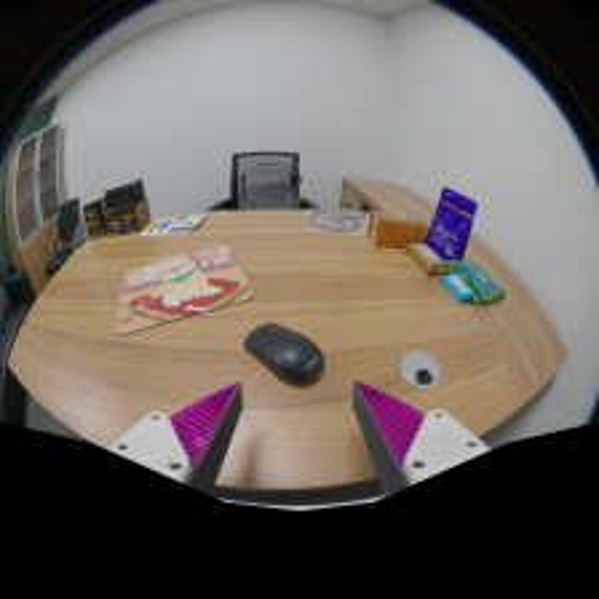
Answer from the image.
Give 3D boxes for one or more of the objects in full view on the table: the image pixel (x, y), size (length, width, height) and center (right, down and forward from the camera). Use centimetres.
- black computer mouse: [284, 351], [10.0, 5.6, 3.1], [-2.0, 6.8, 28.9] cm

